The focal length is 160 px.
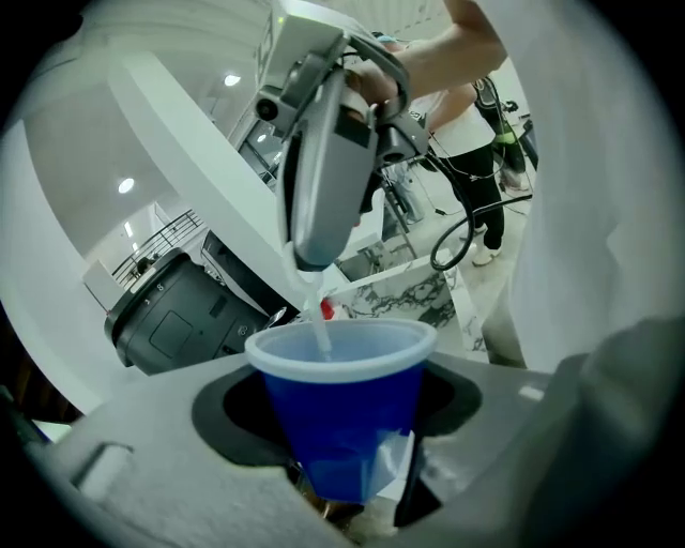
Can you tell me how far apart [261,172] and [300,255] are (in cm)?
573.2

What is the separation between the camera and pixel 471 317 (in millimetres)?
214

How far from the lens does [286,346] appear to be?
0.321ft

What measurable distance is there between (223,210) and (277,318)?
0.454 meters

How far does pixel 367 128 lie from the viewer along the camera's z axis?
0.063m

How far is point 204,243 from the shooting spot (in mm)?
902

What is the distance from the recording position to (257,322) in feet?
2.512

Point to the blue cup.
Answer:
(339,407)

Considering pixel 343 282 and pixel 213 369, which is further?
pixel 343 282

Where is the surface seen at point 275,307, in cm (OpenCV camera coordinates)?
(-50.1, 28.3, 115.8)

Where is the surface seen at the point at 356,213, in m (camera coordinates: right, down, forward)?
(0.007, -0.027, 0.075)

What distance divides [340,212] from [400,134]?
9.2 cm

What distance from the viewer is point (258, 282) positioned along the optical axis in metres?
0.997

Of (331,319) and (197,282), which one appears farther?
(197,282)

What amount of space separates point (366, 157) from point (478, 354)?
0.269m

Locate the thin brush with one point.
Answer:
[319,333]

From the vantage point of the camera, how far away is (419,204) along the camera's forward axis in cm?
196.0

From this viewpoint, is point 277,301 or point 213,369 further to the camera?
point 277,301

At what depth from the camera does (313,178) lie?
0.200 feet
